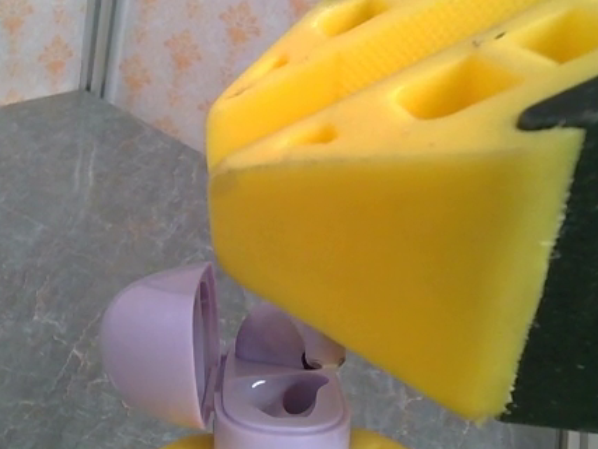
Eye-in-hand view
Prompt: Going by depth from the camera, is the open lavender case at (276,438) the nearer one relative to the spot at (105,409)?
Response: Yes.

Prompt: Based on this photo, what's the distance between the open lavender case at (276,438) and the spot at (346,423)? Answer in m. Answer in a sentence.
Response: The distance from the open lavender case at (276,438) to the spot at (346,423) is 0.011 metres.

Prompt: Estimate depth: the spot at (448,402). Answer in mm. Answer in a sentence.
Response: The camera sees the spot at (448,402) at a depth of 62 millimetres.

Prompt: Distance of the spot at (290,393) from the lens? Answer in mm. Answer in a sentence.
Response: The range from the camera to the spot at (290,393) is 83 millimetres.

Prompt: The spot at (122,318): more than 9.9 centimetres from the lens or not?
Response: No.

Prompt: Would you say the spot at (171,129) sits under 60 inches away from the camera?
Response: Yes.

